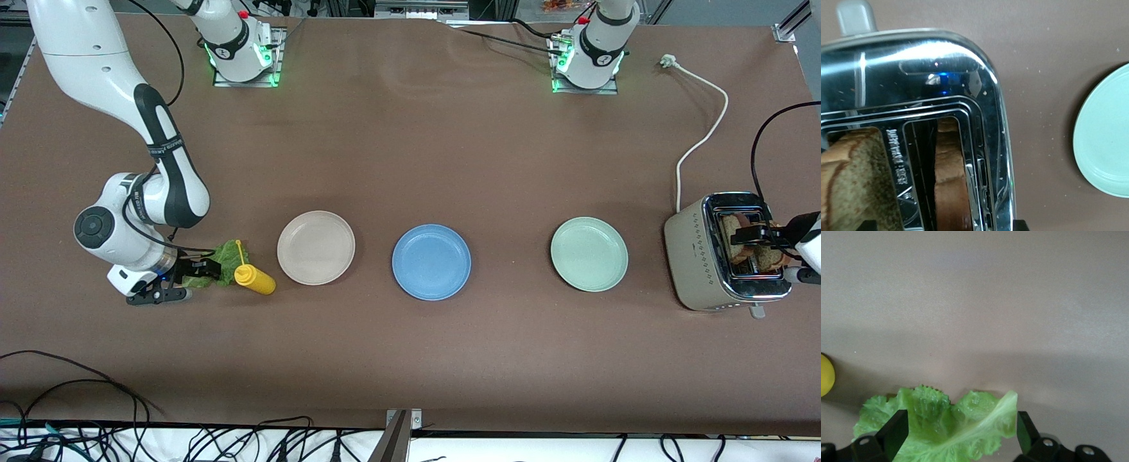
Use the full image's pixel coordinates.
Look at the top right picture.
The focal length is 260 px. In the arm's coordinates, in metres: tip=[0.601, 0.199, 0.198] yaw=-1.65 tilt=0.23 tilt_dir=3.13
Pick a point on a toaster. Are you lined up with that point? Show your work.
Toaster: pixel (892, 66)
Going straight down, the gripper lands at: (945, 228)
Offset right in the picture ≈ -0.028 m
Offset up in the picture ≈ 0.098 m
Picture right, in the arm's axes = (cos(yaw), sin(yaw)) = (cos(-1.65), sin(-1.65)) = (-0.079, -0.997)
Picture up, in the arm's axes = (-sin(yaw), cos(yaw)) = (0.997, -0.079)
Move = offset right * picture right + offset up * picture up = -0.028 * (-0.079, -0.997) + 0.098 * (0.997, -0.079) = (0.100, 0.020) m
Target = tip + move = (0.601, 0.199) + (0.100, 0.020) = (0.701, 0.219) m
Distance to move = sqrt(0.100^2 + 0.020^2) = 0.102 m
Lined up (within 0.02 m)? 0.102 >= 0.02, so no
